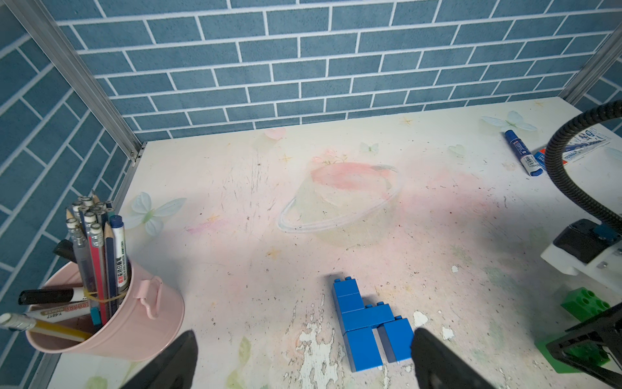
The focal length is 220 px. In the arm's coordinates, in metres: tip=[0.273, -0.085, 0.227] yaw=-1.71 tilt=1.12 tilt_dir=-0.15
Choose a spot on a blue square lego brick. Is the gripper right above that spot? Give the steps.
Blue square lego brick: at (396, 334)
Spot straight below the gripper: (303, 367)
Gap right in the image ≈ 0.112 m
Gap up in the image ≈ 0.029 m
Image right, in the arm's axes = (cos(yaw), sin(yaw)) = (cos(-1.71), sin(-1.71)) = (-0.139, -0.990)
Image up, in the arm's axes = (-sin(yaw), cos(yaw)) = (0.990, -0.139)
Move = gap right × image right + gap up × image up = 0.112 × (-0.139, -0.990) + 0.029 × (0.990, -0.139) = (0.013, -0.115) m
Goal = tip + move = (0.273, -0.085) + (0.013, -0.115) = (0.286, -0.200) m
Length of the move = √(0.013² + (-0.115)²) = 0.116 m
Lined up (within 0.02 m)? 0.116 ≥ 0.02, so no
